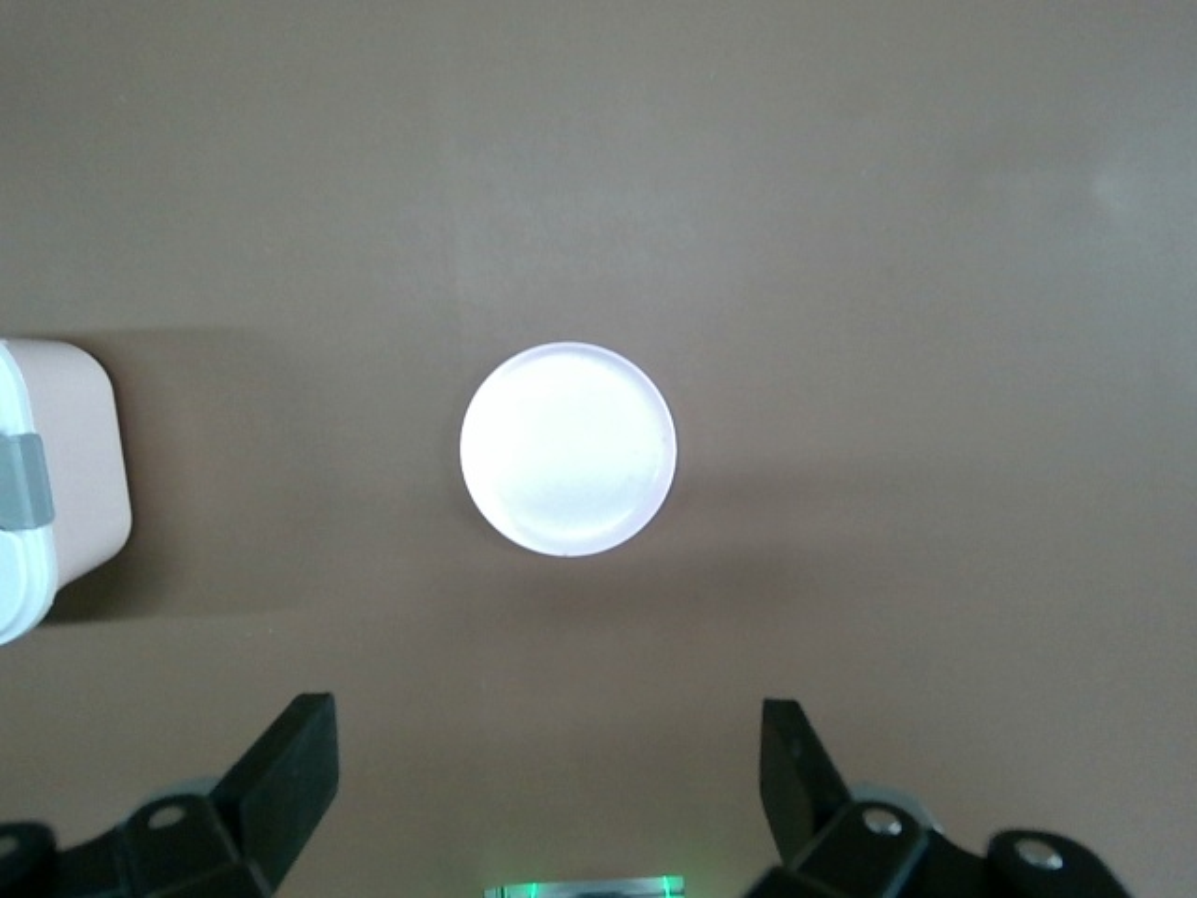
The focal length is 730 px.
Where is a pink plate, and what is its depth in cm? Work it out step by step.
Pixel: (565, 451)
Endpoints: (461, 449), (677, 449)
Size in pixels = 677 - 461 = 216 px
Physical size ≈ 18.8 cm
Depth = focal length · physical size / size in pixels = 730 · 18.8 / 216 = 63.5 cm
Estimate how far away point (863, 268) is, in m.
0.619
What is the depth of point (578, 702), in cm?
67.6
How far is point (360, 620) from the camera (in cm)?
66.4
